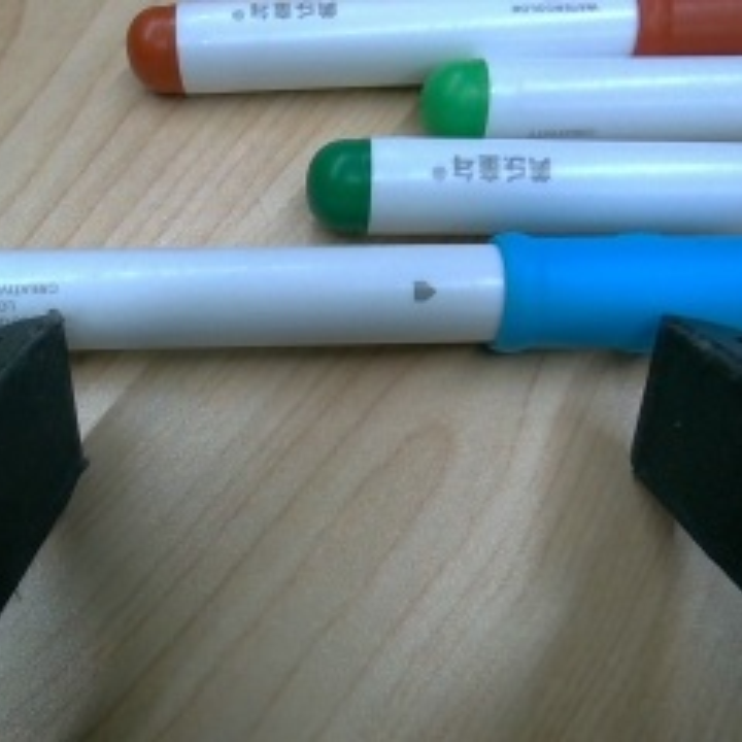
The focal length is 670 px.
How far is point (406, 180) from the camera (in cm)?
10.4
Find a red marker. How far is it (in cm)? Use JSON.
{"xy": [205, 47], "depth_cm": 11.6}
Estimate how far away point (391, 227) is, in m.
0.106
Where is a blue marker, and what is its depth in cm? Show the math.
Location: (520, 292)
Opposite edges: (350, 248), (350, 341)
Span in pixels = 341 - 248 = 93 px
Actual span ≈ 1.3 cm
Distance from the camera = focal length × actual span / span in pixels = 670 × 1.3 / 93 = 9.4 cm
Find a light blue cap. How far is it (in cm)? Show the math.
Location: (595, 285)
Opposite edges: (655, 236), (655, 329)
Span in pixels = 329 - 236 = 93 px
Actual span ≈ 1.4 cm
Distance from the camera = focal length × actual span / span in pixels = 670 × 1.4 / 93 = 10.1 cm
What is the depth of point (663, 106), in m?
0.111
